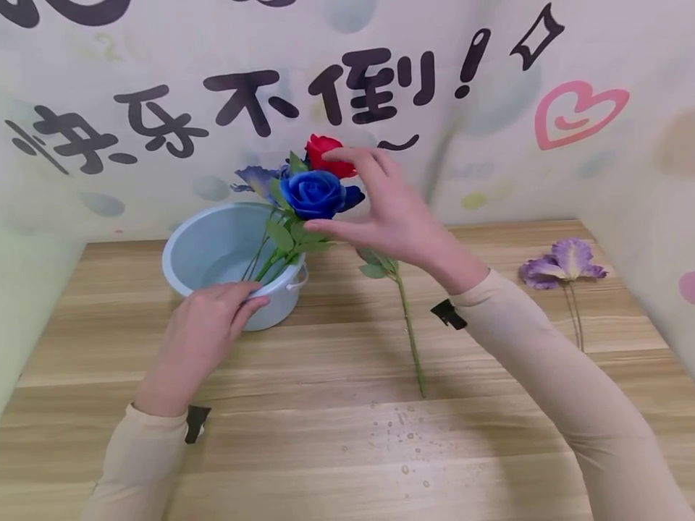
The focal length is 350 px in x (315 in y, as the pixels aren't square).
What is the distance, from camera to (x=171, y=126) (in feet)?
1.477

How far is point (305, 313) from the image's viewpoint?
581 mm

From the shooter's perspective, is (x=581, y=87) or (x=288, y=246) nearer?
(x=288, y=246)

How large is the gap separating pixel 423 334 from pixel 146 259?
1.734ft

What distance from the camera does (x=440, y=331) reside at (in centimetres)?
56.8

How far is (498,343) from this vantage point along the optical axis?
33.8 cm

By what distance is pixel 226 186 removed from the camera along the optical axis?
0.558 meters

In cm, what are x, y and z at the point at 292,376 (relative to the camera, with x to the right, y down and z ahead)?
(-8.2, 19.2, 51.4)

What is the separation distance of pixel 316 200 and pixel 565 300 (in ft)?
1.629

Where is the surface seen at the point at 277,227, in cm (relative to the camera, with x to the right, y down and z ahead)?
(-8.9, -4.6, 43.3)

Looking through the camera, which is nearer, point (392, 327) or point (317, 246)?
point (317, 246)

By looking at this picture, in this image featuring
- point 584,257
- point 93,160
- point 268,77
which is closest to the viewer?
point 268,77

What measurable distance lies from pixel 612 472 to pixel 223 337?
0.377 metres

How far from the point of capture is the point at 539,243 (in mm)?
681

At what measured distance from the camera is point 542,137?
555mm

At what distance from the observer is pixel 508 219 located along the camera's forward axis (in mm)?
704

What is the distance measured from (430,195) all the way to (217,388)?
50.2 centimetres

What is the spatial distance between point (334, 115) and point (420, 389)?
0.446 metres

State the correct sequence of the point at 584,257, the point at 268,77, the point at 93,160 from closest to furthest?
the point at 268,77, the point at 93,160, the point at 584,257

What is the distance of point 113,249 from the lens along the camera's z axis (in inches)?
25.94

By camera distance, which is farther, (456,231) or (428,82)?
(456,231)

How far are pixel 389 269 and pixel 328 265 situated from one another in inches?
4.65

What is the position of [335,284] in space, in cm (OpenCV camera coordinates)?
(-2.2, 4.8, 62.7)
